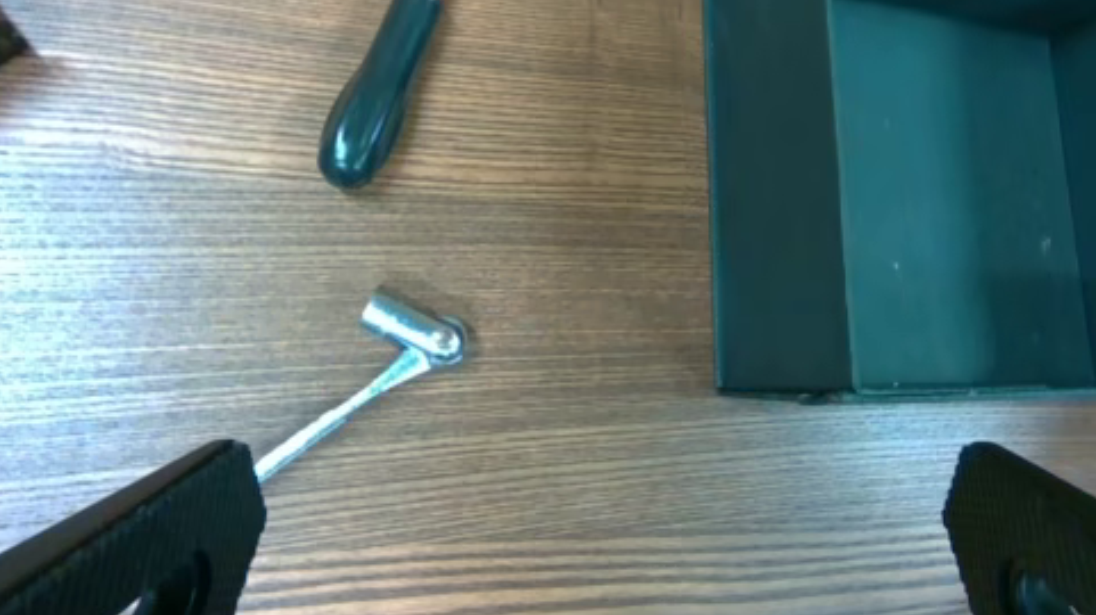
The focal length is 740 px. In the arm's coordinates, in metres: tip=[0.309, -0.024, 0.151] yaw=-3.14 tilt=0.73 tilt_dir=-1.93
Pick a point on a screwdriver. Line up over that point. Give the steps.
Screwdriver: pixel (367, 115)
Where the gripper would land: (458, 416)
Error right in the picture ≈ -0.037 m
Error up in the picture ≈ 0.096 m
Picture right, in the arm's axes = (cos(yaw), sin(yaw)) = (cos(-3.14), sin(-3.14)) = (-1.000, -0.002)
Picture up, in the arm's axes = (-sin(yaw), cos(yaw)) = (0.002, -1.000)
Move = error right * picture right + error up * picture up = -0.037 * (-1.000, -0.002) + 0.096 * (0.002, -1.000) = (0.037, -0.096) m
Target = tip + move = (0.309, -0.024) + (0.037, -0.096) = (0.346, -0.120) m
Length of the move = sqrt(0.037^2 + (-0.096)^2) = 0.103 m
Lined up before moving (within 0.02 m)? 0.103 >= 0.02, so no
